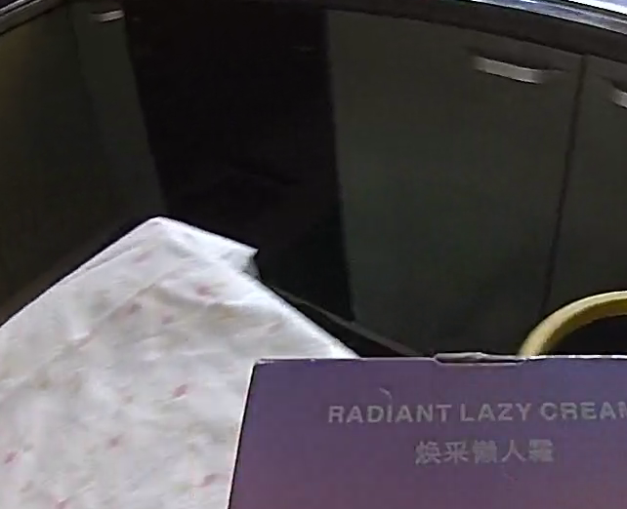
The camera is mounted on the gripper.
How far away does point column 86, row 337 sit from the point where this was shot?
A. 20.4 centimetres
B. 74.8 centimetres
C. 39.1 centimetres

C. 39.1 centimetres

From the camera's point of view, is point column 62, row 369 or point column 270, row 205 farther away?
A. point column 270, row 205
B. point column 62, row 369

A. point column 270, row 205

Point column 288, row 339 or point column 439, row 321: which one is nearer the camera?
A. point column 288, row 339
B. point column 439, row 321

A. point column 288, row 339

Determine whether point column 368, row 344 or point column 617, row 494 is closer to the camera.
A. point column 617, row 494
B. point column 368, row 344

A. point column 617, row 494

How far is point column 368, row 344 located from point column 62, row 369?
A. 12.5 centimetres
B. 48.0 centimetres
C. 24.5 centimetres
D. 94.1 centimetres

D. 94.1 centimetres

